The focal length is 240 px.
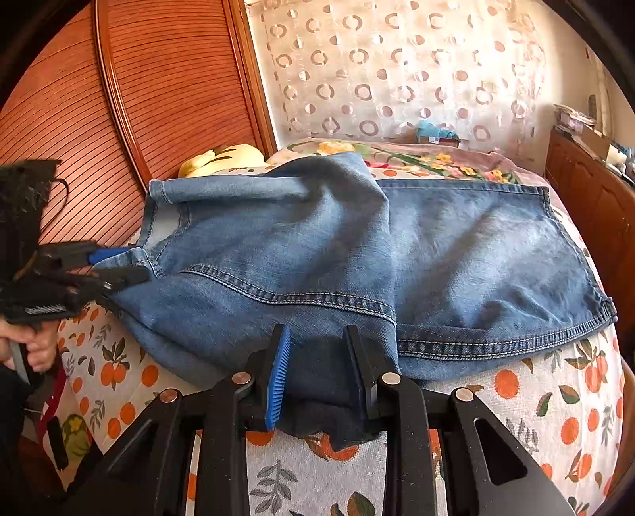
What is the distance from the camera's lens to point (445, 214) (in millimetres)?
256

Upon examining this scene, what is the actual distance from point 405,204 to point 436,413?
10.37 inches

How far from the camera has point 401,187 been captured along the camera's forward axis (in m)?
0.31

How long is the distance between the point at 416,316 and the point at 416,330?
0.02 metres

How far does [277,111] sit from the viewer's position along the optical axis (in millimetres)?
1757

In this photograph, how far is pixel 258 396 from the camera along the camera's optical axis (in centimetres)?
7.2

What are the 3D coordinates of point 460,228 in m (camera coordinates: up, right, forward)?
(0.042, 0.161, 0.234)

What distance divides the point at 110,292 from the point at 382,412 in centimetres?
21.2

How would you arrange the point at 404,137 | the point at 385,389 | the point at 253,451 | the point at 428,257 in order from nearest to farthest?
the point at 385,389, the point at 253,451, the point at 428,257, the point at 404,137

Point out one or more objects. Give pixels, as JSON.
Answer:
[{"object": "wooden panel", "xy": [119, 99]}, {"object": "orange-print cover", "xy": [515, 416]}]

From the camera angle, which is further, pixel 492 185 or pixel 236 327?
pixel 492 185

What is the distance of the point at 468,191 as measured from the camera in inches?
11.06

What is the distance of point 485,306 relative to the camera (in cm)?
15.8

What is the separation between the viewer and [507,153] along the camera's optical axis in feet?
4.32

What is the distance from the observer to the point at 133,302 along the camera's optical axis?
150 mm

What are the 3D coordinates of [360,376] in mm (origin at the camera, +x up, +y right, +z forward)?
(-39, 17, 81)

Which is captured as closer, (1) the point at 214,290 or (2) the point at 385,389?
(2) the point at 385,389

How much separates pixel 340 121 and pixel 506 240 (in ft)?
6.07
